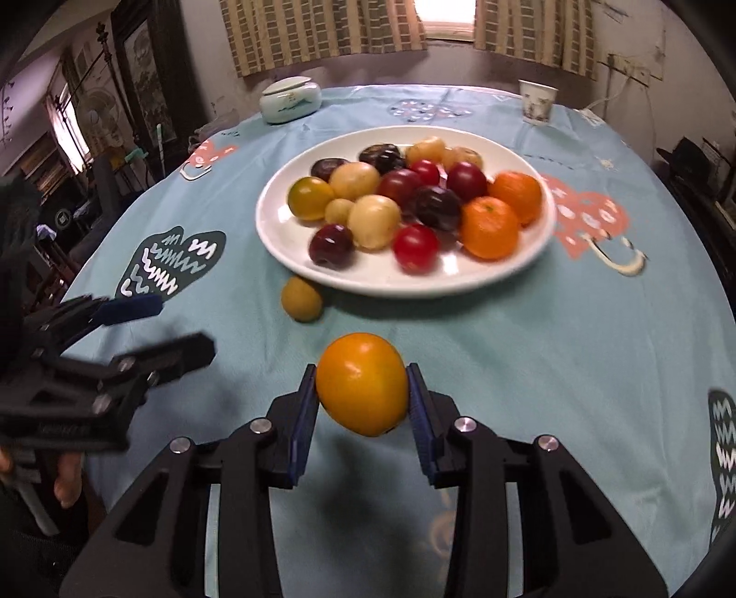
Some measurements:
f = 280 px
The estimated depth of the white paper cup seen at x=537, y=102 from the camera is 33.7cm.
The estimated depth of the point at x=408, y=117 from the camera is 41.1cm.
The estimated depth of the point at x=367, y=150 from the camera is 26.8cm.
